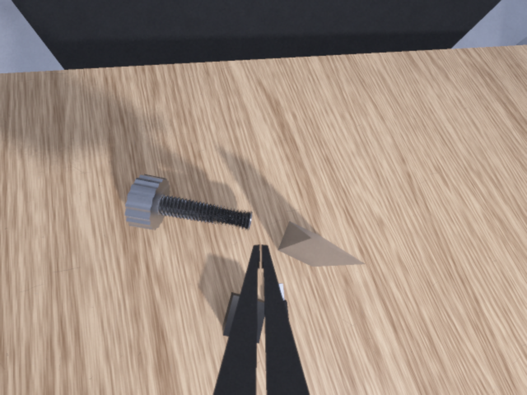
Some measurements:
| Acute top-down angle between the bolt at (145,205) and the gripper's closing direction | 9 deg |
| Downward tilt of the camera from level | 68 deg |
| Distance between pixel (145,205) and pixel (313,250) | 5 in |
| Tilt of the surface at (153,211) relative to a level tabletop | 87 deg |
